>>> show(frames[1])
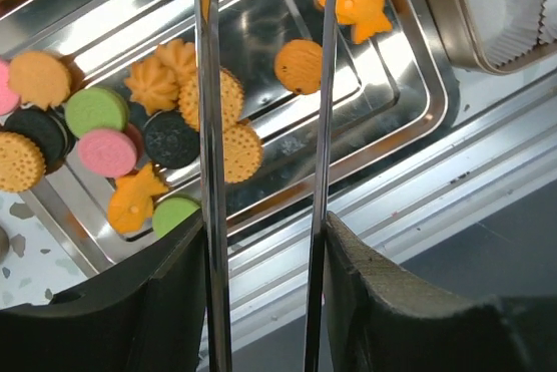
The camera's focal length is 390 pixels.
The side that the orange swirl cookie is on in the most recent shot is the left.
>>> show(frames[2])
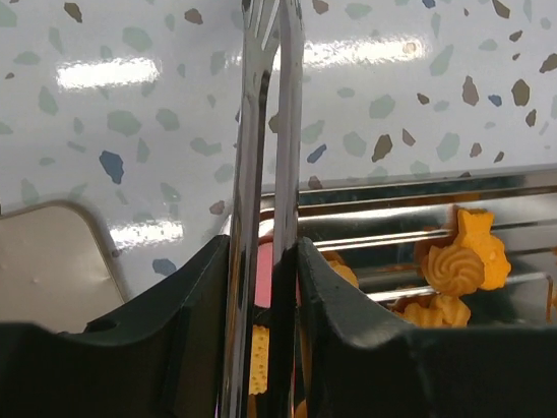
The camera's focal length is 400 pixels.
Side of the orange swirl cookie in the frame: right.
